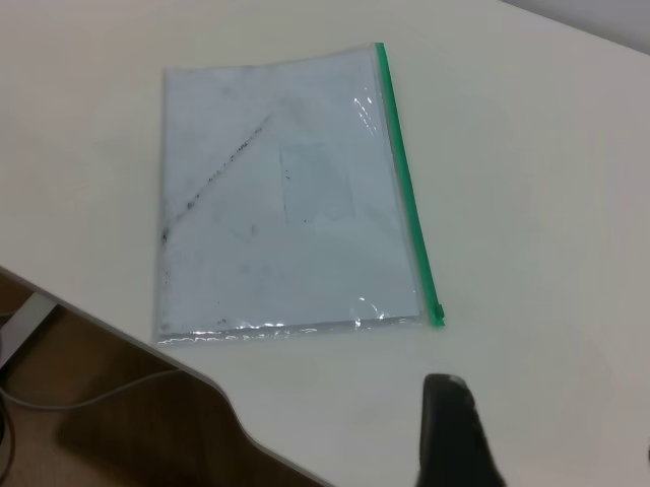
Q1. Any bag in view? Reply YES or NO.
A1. YES

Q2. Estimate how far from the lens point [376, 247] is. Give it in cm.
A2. 54.6 centimeters

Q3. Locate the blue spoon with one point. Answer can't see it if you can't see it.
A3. can't see it

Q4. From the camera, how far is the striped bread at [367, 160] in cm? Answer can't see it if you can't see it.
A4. can't see it

